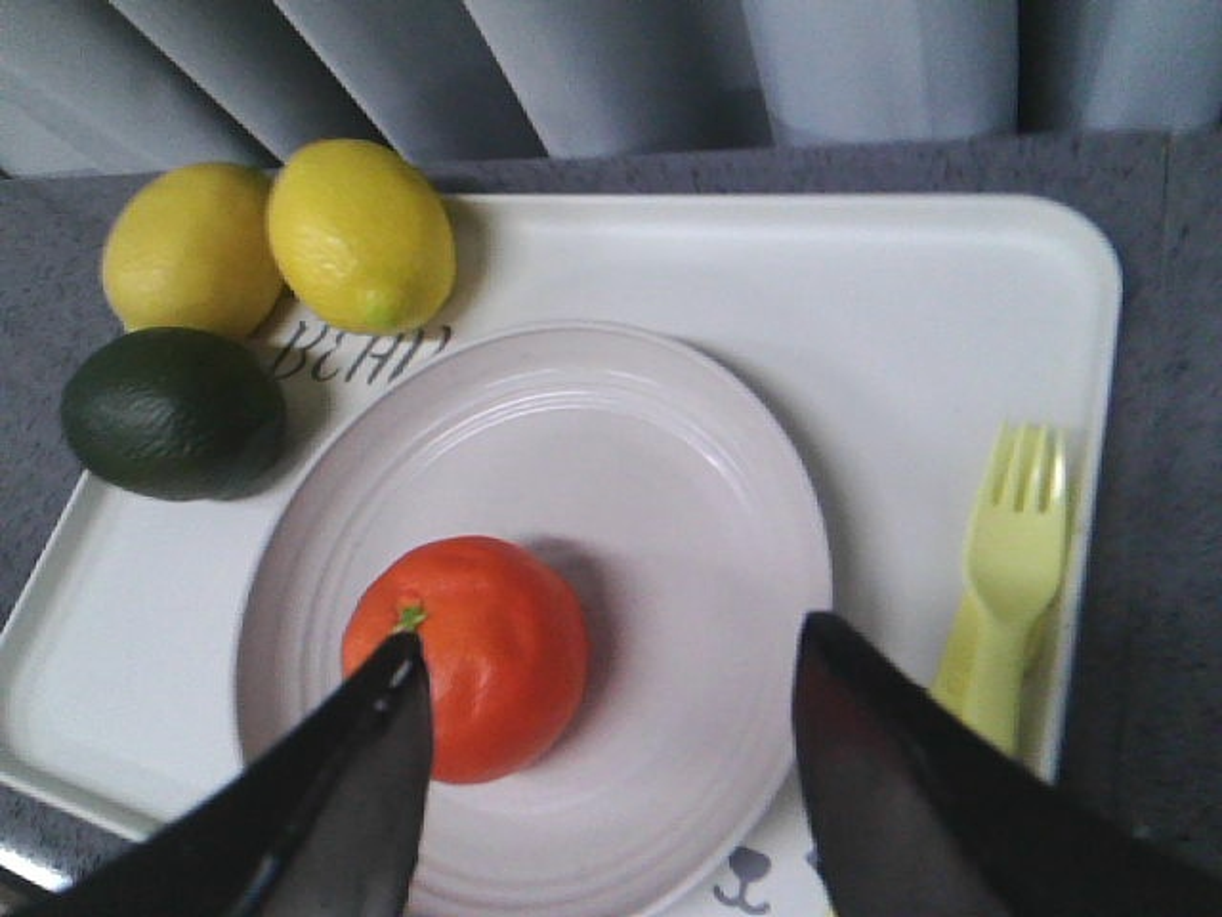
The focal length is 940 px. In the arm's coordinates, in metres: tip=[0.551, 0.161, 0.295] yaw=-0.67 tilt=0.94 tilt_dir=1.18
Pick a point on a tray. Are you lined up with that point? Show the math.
Tray: pixel (898, 325)
Going straight down, the gripper lands at: (853, 849)
Offset right in the picture ≈ 0.039 m
Offset up in the picture ≈ 0.154 m
Picture right, in the arm's axes = (cos(yaw), sin(yaw)) = (cos(-0.67), sin(-0.67)) = (0.784, -0.621)
Picture up, in the arm's axes = (-sin(yaw), cos(yaw)) = (0.621, 0.784)
Move = offset right × picture right + offset up × picture up = 0.039 × (0.784, -0.621) + 0.154 × (0.621, 0.784) = (0.126, 0.097) m
Target = tip + move = (0.551, 0.161) + (0.126, 0.097) = (0.677, 0.258) m
Distance to move = √(0.126² + 0.097²) = 0.159 m
Lined up (within 0.02 m)? 0.159 ≥ 0.02, so no
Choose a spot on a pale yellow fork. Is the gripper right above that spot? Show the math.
Pale yellow fork: pixel (1020, 516)
Going straight down, the gripper lands at: (853, 849)
Offset right in the picture ≈ 0.059 m
Offset up in the picture ≈ 0.080 m
Picture right, in the arm's axes = (cos(yaw), sin(yaw)) = (cos(-0.67), sin(-0.67)) = (0.784, -0.621)
Picture up, in the arm's axes = (-sin(yaw), cos(yaw)) = (0.621, 0.784)
Move = offset right × picture right + offset up × picture up = 0.059 × (0.784, -0.621) + 0.080 × (0.621, 0.784) = (0.096, 0.026) m
Target = tip + move = (0.551, 0.161) + (0.096, 0.026) = (0.647, 0.187) m
Distance to move = √(0.096² + 0.026²) = 0.099 m
Lined up (within 0.02 m)? 0.099 ≥ 0.02, so no
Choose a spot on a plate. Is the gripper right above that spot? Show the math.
Plate: pixel (596, 444)
Going straight down, the gripper lands at: (853, 849)
Offset right in the picture ≈ -0.067 m
Offset up in the picture ≈ 0.133 m
Picture right, in the arm's axes = (cos(yaw), sin(yaw)) = (cos(-0.67), sin(-0.67)) = (0.784, -0.621)
Picture up, in the arm's axes = (-sin(yaw), cos(yaw)) = (0.621, 0.784)
Move = offset right × picture right + offset up × picture up = -0.067 × (0.784, -0.621) + 0.133 × (0.621, 0.784) = (0.030, 0.146) m
Target = tip + move = (0.551, 0.161) + (0.030, 0.146) = (0.581, 0.307) m
Distance to move = √(0.030² + 0.146²) = 0.149 m
Lined up (within 0.02 m)? 0.149 ≥ 0.02, so no
